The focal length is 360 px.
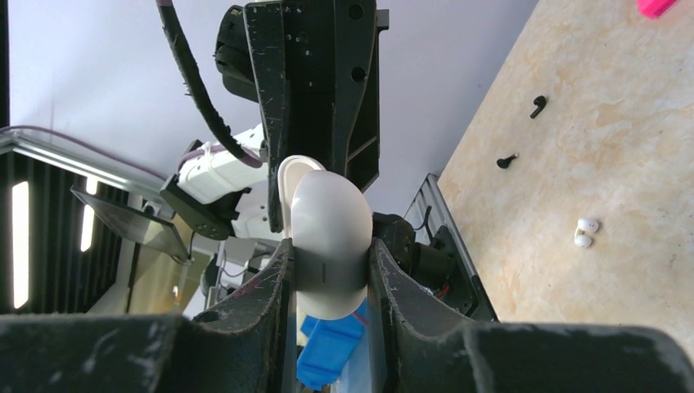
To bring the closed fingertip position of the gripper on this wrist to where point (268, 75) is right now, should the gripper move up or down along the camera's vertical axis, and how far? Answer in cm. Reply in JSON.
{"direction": "up", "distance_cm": 8.5}

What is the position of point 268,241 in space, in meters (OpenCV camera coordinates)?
(-0.199, 0.109, 0.900)

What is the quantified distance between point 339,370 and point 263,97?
85.7 cm

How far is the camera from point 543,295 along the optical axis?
0.36 metres

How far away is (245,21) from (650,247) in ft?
1.08

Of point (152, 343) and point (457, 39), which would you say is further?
point (457, 39)

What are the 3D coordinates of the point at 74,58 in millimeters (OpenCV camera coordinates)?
(-556, -286, 713)

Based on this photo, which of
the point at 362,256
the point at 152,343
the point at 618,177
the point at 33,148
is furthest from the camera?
the point at 33,148

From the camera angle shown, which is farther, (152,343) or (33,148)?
(33,148)

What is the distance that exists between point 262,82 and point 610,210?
32.0 cm

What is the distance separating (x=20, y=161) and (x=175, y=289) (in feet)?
6.02

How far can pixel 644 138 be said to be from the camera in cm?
30.9

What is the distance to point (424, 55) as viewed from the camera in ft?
2.27

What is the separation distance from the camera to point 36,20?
0.68 metres

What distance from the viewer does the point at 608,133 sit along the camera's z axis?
351mm

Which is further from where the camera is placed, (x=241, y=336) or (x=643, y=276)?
(x=643, y=276)

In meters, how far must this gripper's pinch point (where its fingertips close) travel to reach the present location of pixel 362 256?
0.03

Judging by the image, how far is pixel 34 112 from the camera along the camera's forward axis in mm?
779

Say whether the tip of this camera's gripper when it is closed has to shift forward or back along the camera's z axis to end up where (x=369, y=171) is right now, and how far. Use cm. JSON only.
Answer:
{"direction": "forward", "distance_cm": 6.6}

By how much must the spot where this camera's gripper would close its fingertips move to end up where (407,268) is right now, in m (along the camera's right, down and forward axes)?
(0.090, 0.078, 0.358)

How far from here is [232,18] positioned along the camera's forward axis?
0.906ft

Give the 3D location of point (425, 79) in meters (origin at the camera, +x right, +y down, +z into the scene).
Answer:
(0.159, -0.242, 0.712)

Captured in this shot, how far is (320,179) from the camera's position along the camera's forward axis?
0.13 m

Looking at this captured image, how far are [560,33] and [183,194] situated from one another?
571 mm

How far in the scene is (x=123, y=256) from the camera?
4133mm

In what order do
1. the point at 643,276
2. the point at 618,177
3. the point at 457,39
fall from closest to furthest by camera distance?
the point at 643,276, the point at 618,177, the point at 457,39

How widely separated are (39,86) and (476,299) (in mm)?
951
